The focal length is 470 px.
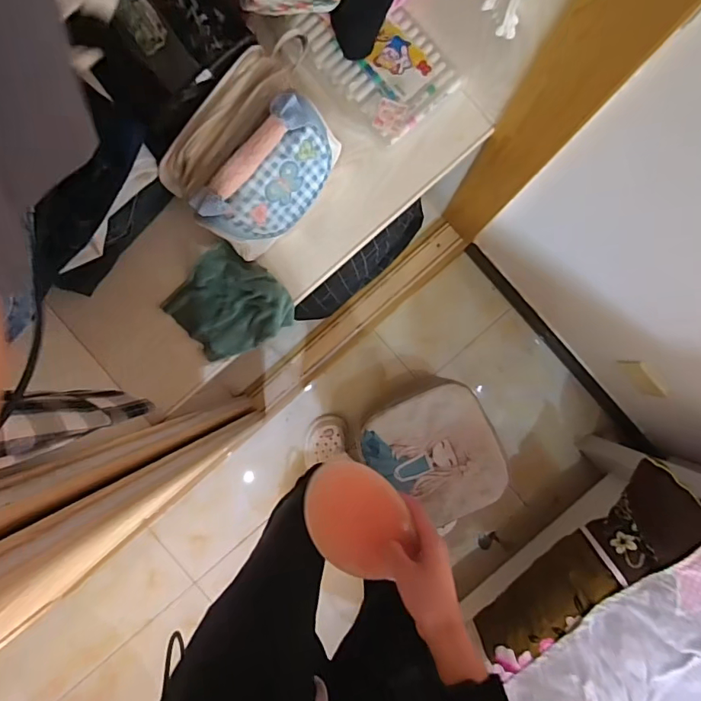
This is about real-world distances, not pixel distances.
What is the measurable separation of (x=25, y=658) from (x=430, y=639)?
127.3cm

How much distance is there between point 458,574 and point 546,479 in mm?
324

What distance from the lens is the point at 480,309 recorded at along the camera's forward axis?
3.930ft

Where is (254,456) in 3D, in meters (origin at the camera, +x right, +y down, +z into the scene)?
(-0.242, 0.269, 1.191)

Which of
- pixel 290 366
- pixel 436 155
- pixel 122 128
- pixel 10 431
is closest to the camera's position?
pixel 10 431

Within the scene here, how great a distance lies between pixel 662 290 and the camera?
0.75 metres

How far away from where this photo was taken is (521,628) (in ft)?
2.58

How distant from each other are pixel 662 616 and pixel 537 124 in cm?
73.4

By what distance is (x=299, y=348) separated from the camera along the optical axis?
1106 mm

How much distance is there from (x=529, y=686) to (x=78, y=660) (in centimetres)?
110.4

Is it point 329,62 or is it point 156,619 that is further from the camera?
point 156,619

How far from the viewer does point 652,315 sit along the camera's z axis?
801 millimetres

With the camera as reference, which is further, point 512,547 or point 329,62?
point 512,547

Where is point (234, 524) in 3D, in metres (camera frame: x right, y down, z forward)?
(-0.290, 0.434, 1.176)

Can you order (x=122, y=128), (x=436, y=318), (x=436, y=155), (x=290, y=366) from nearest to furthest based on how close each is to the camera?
(x=122, y=128) → (x=436, y=155) → (x=290, y=366) → (x=436, y=318)

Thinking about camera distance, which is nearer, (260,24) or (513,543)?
(260,24)

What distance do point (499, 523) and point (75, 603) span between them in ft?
3.61

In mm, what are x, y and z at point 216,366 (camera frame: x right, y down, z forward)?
(-196, 24, 691)

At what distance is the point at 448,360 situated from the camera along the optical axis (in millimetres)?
1268

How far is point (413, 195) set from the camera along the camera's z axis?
26.37 inches

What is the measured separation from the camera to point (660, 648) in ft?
2.34

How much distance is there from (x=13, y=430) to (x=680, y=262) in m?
0.82

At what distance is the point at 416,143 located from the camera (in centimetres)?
65.3
